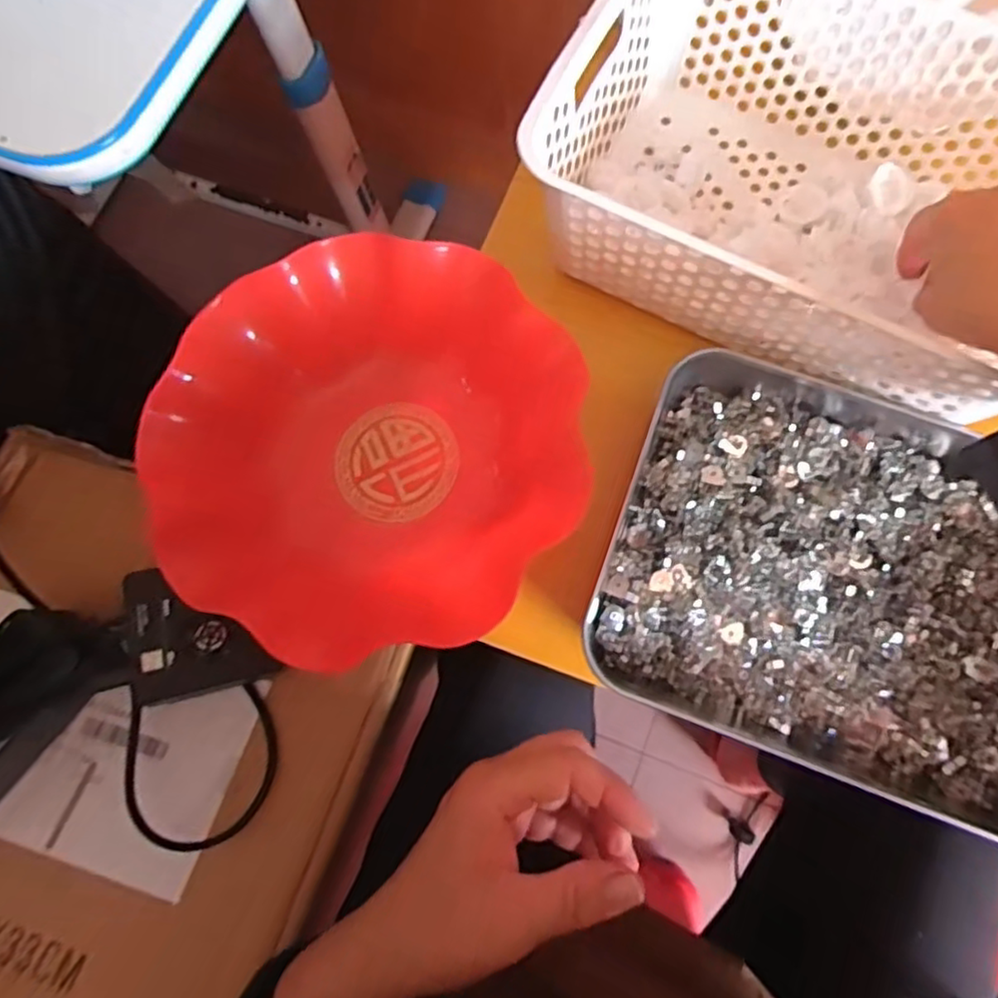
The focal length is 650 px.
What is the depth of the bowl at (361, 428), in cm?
36.9
